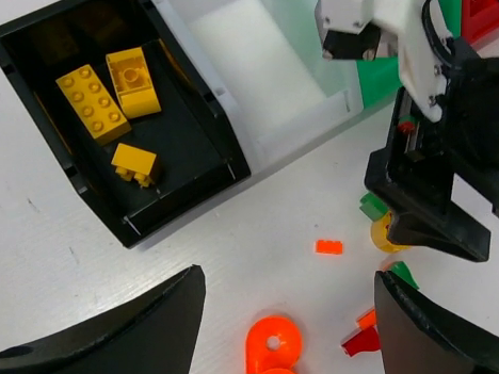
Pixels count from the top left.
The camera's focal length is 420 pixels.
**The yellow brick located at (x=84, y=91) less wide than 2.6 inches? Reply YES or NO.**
YES

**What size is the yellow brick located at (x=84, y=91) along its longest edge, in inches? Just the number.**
2.7

